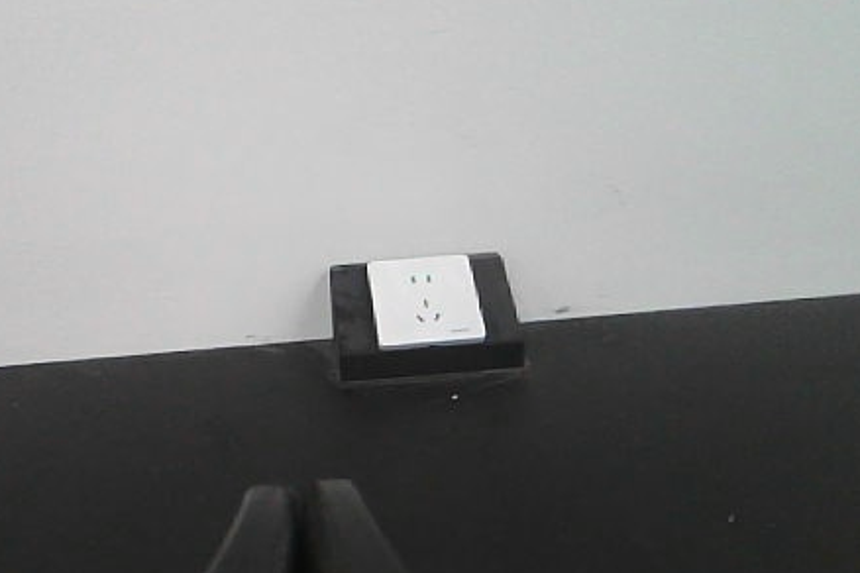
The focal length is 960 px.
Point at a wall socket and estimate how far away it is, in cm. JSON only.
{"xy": [427, 305], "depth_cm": 77.8}
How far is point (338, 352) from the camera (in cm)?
76.3
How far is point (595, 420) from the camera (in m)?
0.677
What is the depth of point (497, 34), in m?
0.751
